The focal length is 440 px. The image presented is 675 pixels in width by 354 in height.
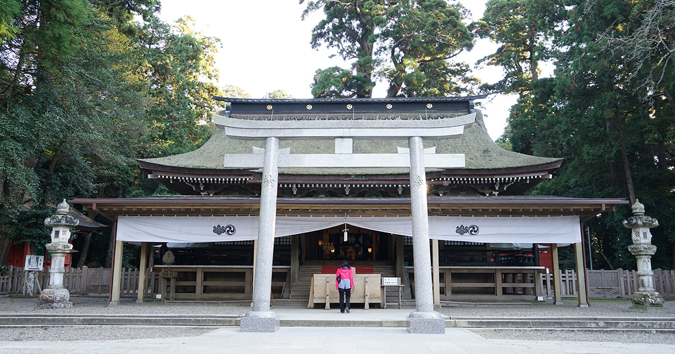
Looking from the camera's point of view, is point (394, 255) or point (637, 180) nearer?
point (394, 255)

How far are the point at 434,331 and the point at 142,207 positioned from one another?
8761 millimetres

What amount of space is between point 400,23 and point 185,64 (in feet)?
48.0

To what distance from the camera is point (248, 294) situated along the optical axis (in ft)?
45.0

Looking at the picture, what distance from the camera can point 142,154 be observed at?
2475 cm

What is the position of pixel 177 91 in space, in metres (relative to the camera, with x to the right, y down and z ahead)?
(-9.54, -5.11, 26.20)

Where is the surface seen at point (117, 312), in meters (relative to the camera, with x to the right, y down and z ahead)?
(-5.28, 3.25, 10.56)

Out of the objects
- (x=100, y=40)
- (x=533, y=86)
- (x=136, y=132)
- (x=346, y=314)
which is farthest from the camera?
(x=533, y=86)

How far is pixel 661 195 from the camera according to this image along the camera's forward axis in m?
20.3

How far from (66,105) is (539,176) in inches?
684

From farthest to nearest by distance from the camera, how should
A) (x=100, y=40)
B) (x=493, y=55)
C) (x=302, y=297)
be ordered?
(x=493, y=55), (x=100, y=40), (x=302, y=297)

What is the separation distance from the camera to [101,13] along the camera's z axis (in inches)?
749

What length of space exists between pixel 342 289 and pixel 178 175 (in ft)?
27.5

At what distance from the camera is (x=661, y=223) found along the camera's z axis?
19.9 m

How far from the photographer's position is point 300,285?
45.7ft

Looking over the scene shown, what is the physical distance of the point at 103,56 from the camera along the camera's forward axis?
17.4 meters

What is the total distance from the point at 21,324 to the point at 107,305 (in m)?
3.04

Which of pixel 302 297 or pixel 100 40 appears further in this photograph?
pixel 100 40

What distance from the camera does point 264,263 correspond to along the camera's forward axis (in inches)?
317

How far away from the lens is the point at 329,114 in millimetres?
18469

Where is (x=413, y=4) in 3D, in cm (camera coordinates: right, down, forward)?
(547, -1242, 3156)

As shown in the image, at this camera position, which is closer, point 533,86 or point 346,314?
point 346,314

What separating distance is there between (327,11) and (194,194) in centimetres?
2140
